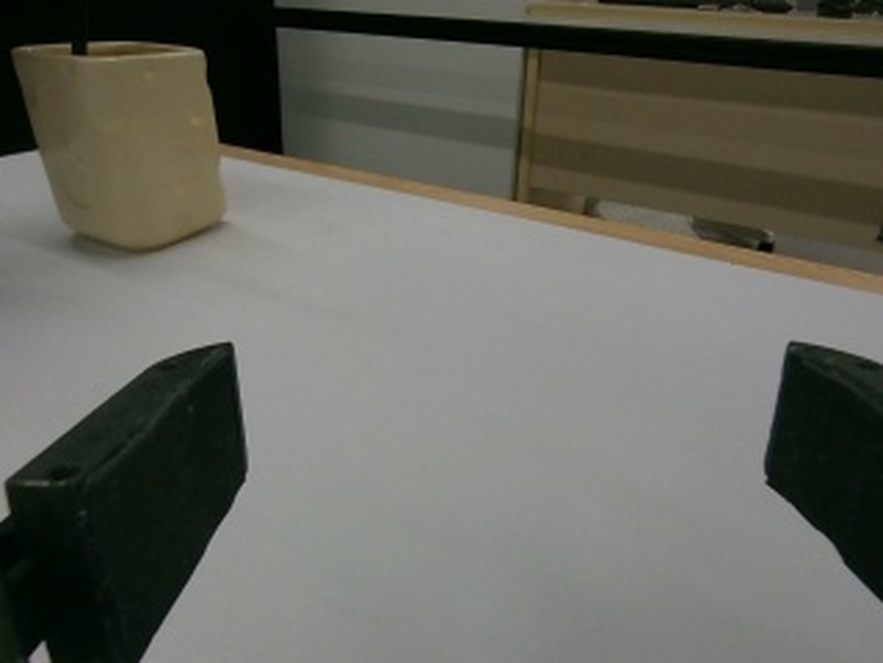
Width of the cup greater than 20 cm?
No

please estimate depth for the cup
Roughly is fine. Use a full sentence.
Judging by eye, the cup is 33 cm from the camera.

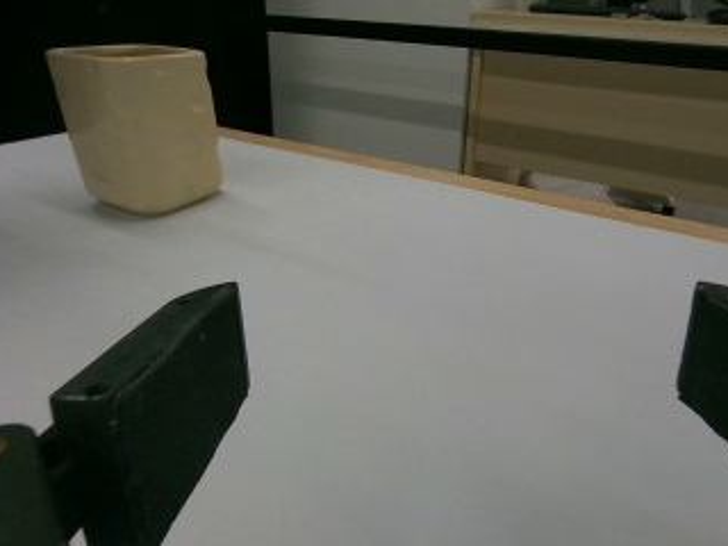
please estimate depth for the cup
Roughly is fine. Use a full sentence.
Judging by eye, the cup is 33 cm from the camera.

